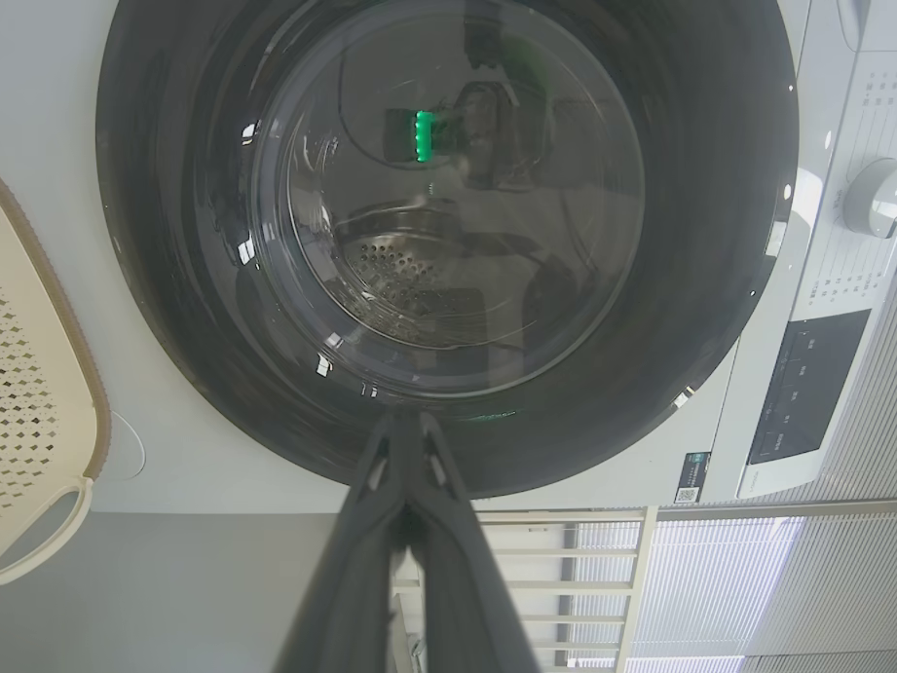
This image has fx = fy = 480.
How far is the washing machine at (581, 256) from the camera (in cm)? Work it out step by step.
Real size: about 63.7 cm
Edges: (116, 256), (896, 256)
Size in the image = 896 - 116 = 780 px
Depth = focal length * real size / size in the image = 480 * 63.7 / 780 = 39.2 cm
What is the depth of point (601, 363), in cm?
39.8
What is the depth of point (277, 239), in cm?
39.2
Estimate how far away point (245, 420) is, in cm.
42.9
